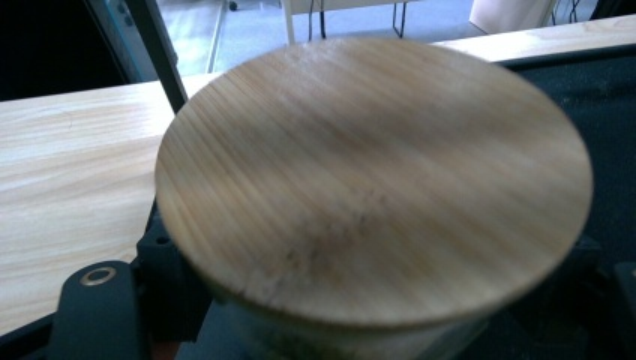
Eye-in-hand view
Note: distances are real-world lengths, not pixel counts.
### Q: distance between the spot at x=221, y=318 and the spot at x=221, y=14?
I'd say 260.5 centimetres.

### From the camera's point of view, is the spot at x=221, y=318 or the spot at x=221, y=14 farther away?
The spot at x=221, y=14 is farther.

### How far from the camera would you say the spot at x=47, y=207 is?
Somewhere near 18.1 centimetres.

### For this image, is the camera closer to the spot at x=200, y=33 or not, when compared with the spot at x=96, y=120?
no

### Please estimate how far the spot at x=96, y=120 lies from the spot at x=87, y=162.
Around 5.2 centimetres.

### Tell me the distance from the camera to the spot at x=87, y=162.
About 20.8 centimetres from the camera.

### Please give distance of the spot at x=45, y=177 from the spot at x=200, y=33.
approx 219.0 centimetres

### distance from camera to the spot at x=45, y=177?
20.0 centimetres, roughly.

